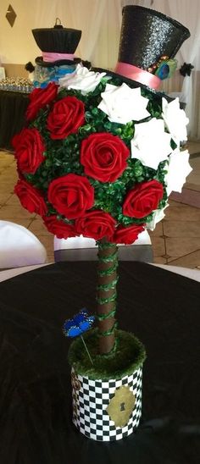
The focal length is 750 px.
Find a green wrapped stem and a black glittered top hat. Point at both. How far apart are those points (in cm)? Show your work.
Green wrapped stem: at (107, 295), depth ≈ 140.3 cm
Black glittered top hat: at (147, 44), depth ≈ 138.3 cm
Gap across the image ≈ 47.3 cm
Depth gap = 140.3 - 138.3 = 2.0 cm
Total distance = √(gap across the image² + depth gap²) = √(47.3² + 2.0²) = 47.3 cm
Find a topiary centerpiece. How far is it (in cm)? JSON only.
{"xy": [104, 196], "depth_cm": 128.2}
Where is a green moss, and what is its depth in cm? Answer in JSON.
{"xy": [107, 362], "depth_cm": 145.2}
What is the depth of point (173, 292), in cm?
202.9
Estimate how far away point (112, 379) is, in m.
1.404
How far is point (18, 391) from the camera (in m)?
1.610
